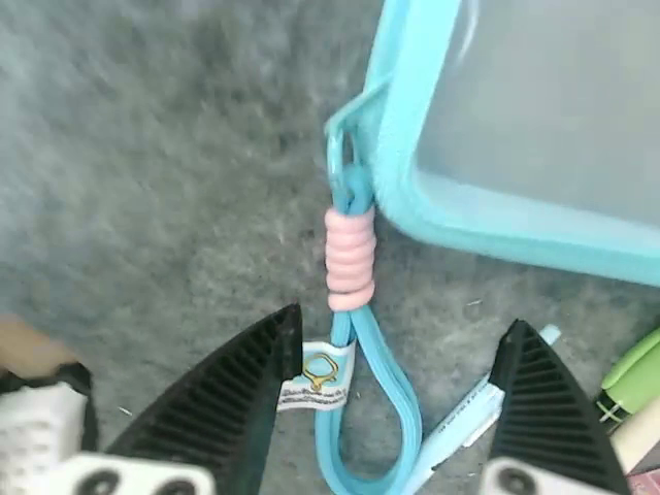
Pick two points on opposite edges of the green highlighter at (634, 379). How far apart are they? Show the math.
Physical size ≈ 1.8 cm
Opposite edges: (618, 360), (651, 400)
Size in pixels = √((651 − 618)² + (400 − 360)²) = 52 px
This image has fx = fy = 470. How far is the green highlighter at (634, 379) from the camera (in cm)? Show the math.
Depth = focal length × physical size ÷ size in pixels = 470 × 1.8 ÷ 52 = 16.3 cm
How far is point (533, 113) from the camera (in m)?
0.142
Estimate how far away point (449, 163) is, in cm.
14.6
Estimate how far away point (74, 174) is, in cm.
14.8
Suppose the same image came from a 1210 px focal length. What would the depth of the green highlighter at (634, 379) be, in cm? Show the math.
Depth = focal length × physical size ÷ size in pixels = 1210 × 1.8 ÷ 52 = 41.9 cm
